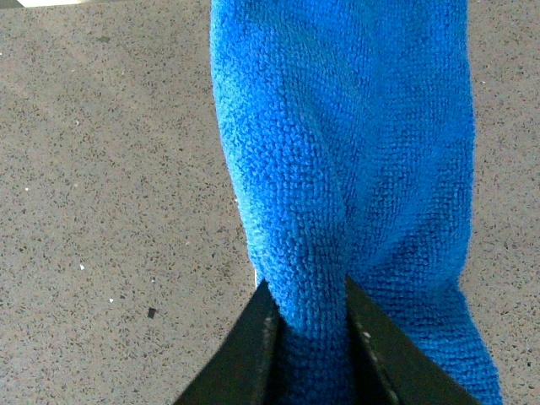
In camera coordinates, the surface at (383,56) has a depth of 123mm.
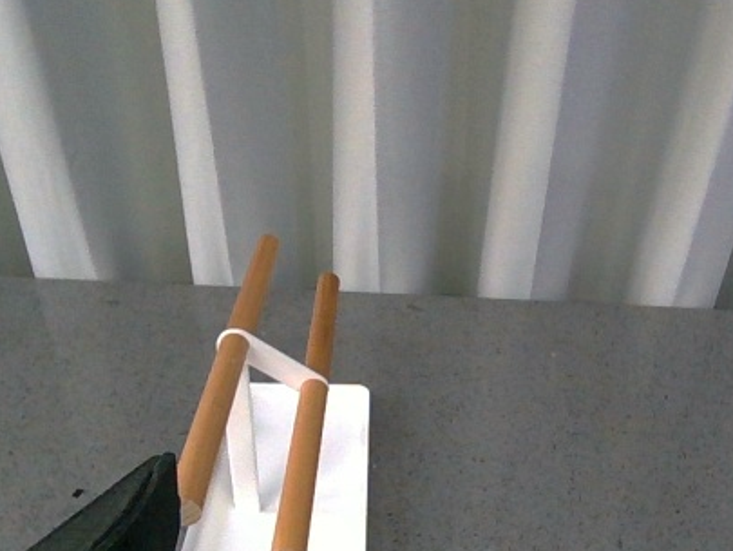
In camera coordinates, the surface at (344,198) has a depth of 668mm.
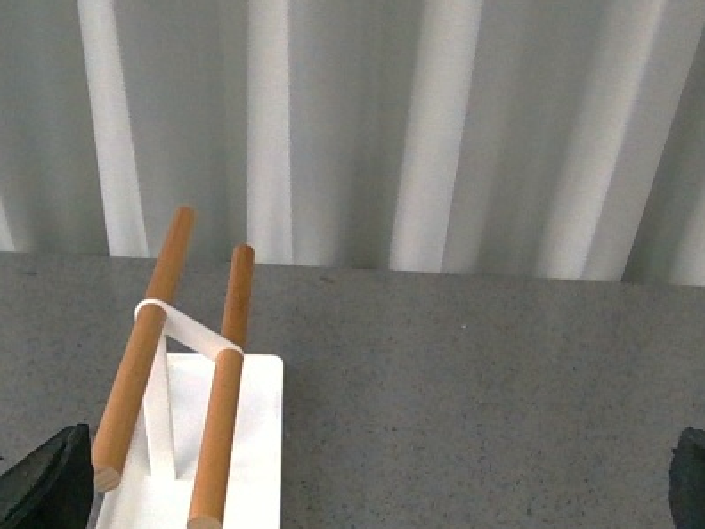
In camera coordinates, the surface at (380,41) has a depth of 623mm.
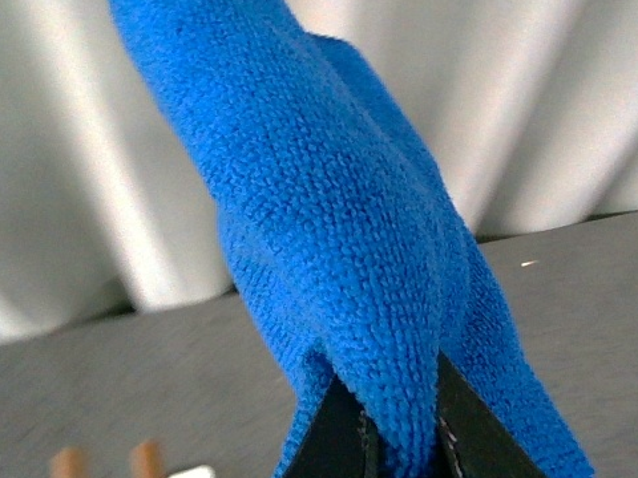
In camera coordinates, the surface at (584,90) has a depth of 470mm.
